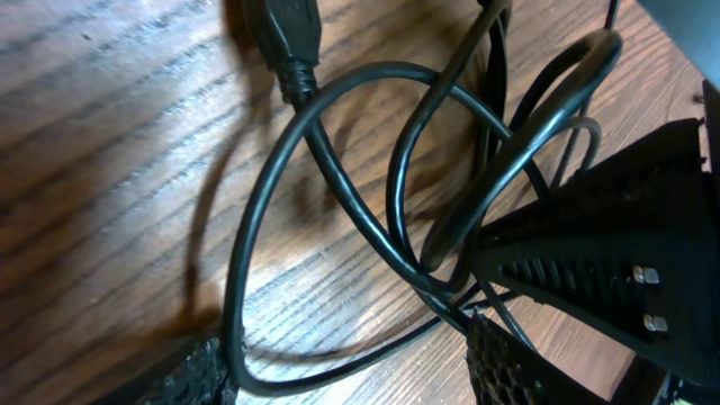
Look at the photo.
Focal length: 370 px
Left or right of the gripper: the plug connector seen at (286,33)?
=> Left.
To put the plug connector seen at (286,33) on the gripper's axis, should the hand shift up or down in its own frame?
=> Up.
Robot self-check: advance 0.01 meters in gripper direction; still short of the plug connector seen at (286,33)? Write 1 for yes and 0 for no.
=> 1
